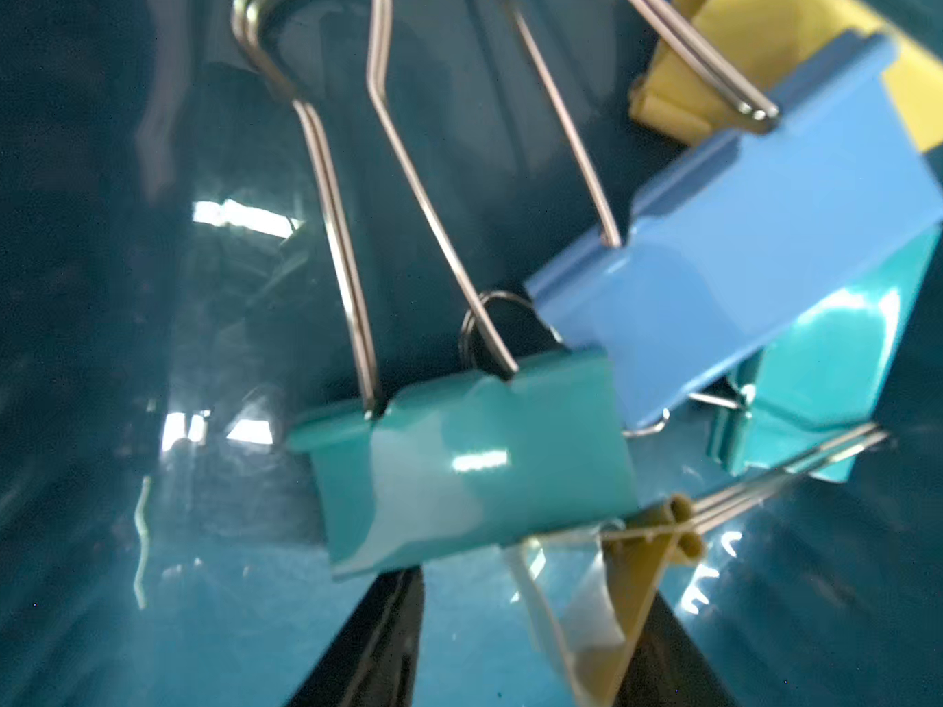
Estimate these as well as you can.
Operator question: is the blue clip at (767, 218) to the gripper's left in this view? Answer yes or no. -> no
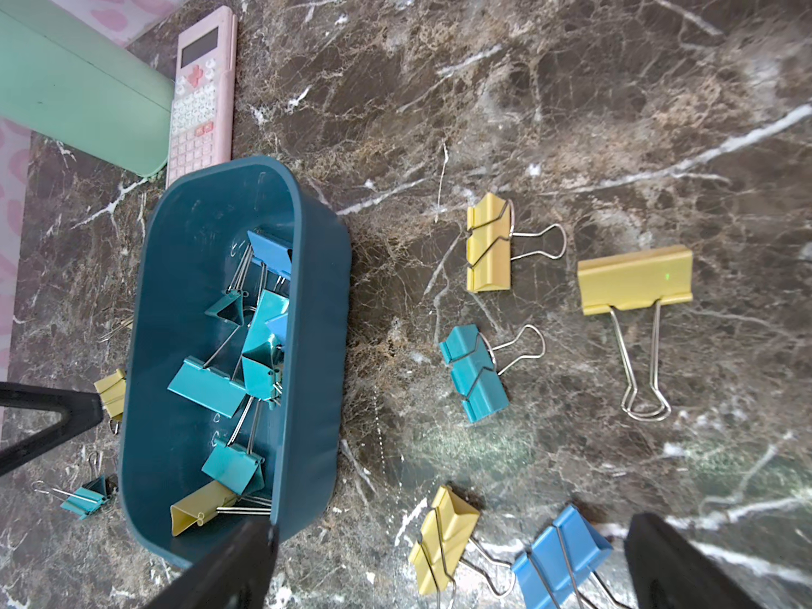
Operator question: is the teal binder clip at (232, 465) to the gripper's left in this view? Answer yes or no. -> yes
